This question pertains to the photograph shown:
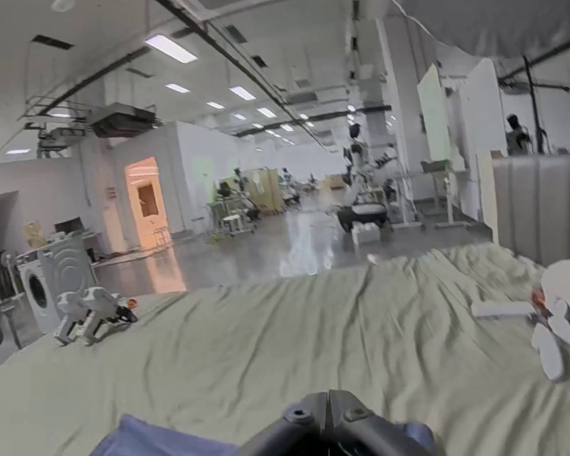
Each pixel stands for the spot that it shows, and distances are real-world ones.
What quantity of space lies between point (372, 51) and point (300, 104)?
2427 millimetres

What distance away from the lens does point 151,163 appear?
291.84 inches

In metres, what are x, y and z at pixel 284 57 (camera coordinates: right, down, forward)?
(-0.162, -4.825, 7.797)

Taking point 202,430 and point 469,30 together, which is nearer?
point 202,430

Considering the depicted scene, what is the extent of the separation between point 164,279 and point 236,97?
571.3 cm

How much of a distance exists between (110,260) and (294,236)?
4.935 meters

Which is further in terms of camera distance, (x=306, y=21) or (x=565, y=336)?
(x=306, y=21)

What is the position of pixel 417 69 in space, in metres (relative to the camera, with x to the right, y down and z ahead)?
(2.546, -3.321, 5.269)

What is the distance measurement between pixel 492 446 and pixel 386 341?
1.107 feet

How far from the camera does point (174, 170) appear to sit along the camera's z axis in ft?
23.841

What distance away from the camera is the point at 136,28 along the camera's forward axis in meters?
4.812

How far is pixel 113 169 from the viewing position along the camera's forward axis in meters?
7.650

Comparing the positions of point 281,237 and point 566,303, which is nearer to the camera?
point 566,303

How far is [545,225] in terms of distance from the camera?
0.661 m

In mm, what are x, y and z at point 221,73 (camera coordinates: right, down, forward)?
(-1751, -4056, 7291)

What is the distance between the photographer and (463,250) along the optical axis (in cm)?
102.2

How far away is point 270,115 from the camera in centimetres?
796.5

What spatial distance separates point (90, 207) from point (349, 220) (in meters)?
6.706

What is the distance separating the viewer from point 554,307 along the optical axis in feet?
1.460

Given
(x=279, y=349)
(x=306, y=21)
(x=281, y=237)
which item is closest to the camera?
(x=279, y=349)

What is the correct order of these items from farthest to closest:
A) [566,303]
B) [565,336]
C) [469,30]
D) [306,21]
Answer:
[306,21] → [469,30] → [566,303] → [565,336]

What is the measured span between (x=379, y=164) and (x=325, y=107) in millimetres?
4610

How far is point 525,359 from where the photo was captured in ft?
1.263
